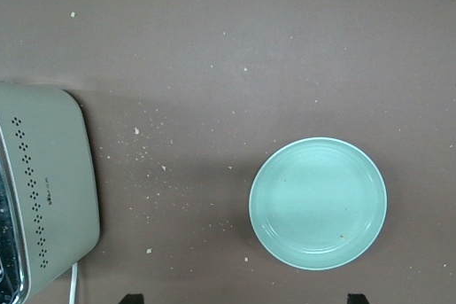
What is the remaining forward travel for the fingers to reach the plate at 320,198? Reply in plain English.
In the pointing direction, the distance still to close between the jaws and the plate at 320,198 is 0.347 meters.
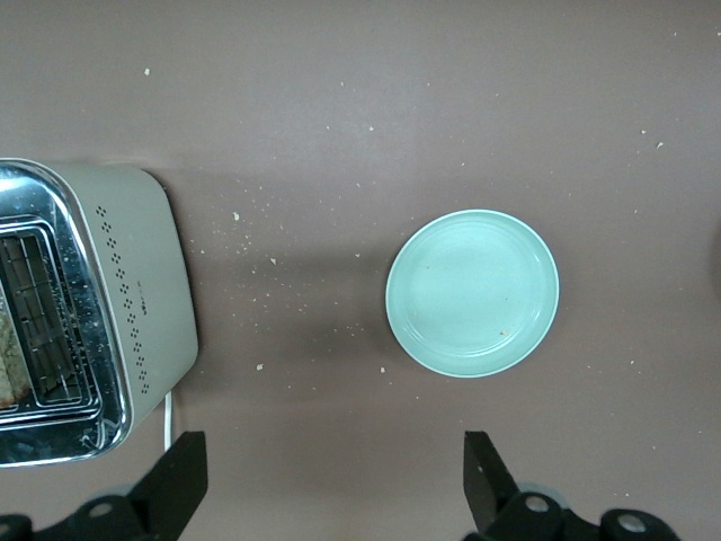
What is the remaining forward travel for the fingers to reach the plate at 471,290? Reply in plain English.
In the pointing direction, the distance still to close between the jaws and the plate at 471,290 is 0.353 meters.
